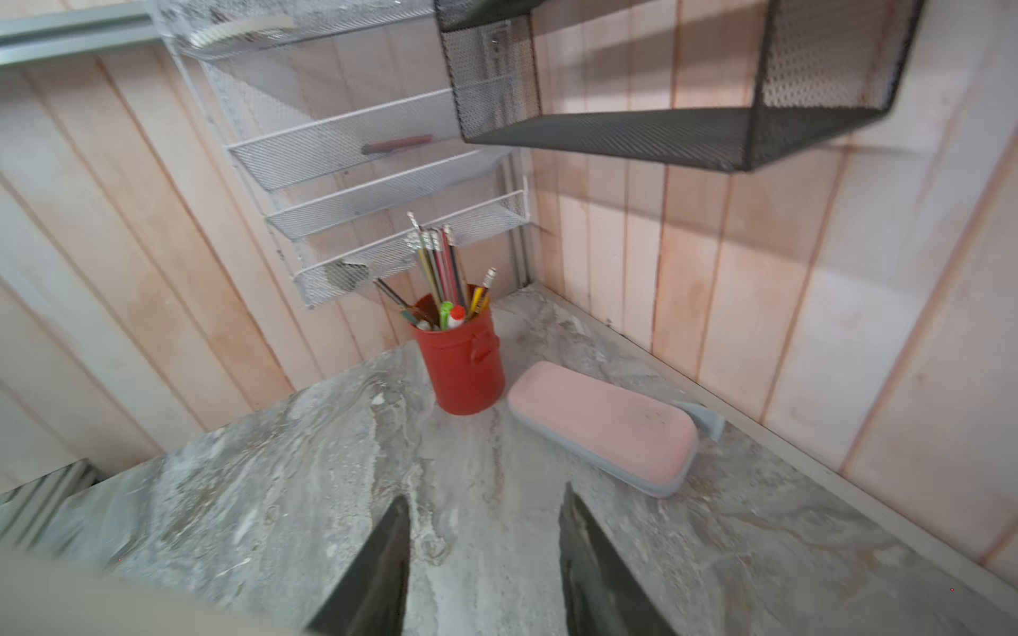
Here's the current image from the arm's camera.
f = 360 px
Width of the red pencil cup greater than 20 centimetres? No.
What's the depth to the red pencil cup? 38.0 centimetres.
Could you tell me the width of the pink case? 7.3 centimetres.
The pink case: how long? 17.2 centimetres.
